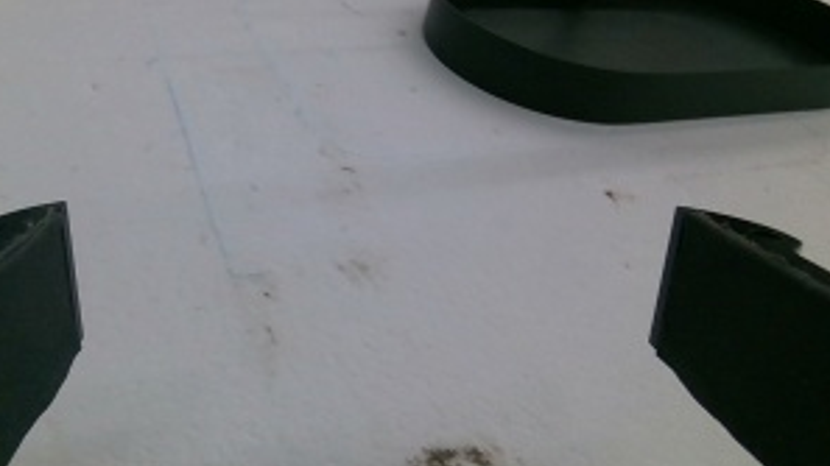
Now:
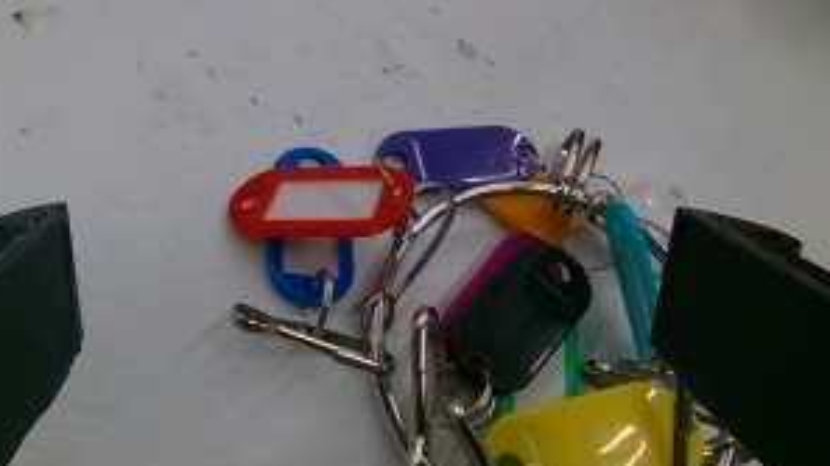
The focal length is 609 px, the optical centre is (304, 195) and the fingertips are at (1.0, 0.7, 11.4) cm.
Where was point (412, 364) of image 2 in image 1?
out of view
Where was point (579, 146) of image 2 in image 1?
out of view
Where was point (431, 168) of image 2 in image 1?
out of view
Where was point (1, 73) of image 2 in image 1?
[604, 226]
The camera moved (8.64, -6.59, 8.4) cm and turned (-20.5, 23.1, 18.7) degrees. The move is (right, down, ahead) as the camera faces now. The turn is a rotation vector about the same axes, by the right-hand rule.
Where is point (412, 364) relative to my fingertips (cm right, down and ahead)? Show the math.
In image 1: out of view, so can't triangulate
Depth by eye ~ 13.7 cm
Right of the camera = (x - centre x) * depth / focal length = (412 - 304) * 13.7 / 609 = 2.4 cm
Down from the camera = (y - centre y) * depth / focal length = (364 - 195) * 13.7 / 609 = 3.8 cm
Offset = (right, down, depth) - fingertips = (2.4, 3.8, 13.7) - (1.0, 0.7, 11.4) = (1.4, 3.1, 2.3) cm
Between the fingers? no
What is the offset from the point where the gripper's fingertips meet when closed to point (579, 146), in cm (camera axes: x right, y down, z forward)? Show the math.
In image 1: out of view, so can't triangulate
Depth by eye ~ 18.3 cm
Right of the camera = (x - centre x) * depth / focal length = (579 - 304) * 18.3 / 609 = 8.3 cm
Down from the camera = (y - centre y) * depth / focal length = (146 - 195) * 18.3 / 609 = -1.5 cm
Offset = (right, down, depth) - fingertips = (8.3, -1.5, 18.3) - (1.0, 0.7, 11.4) = (7.3, -2.2, 6.9) cm
Between the fingers? no
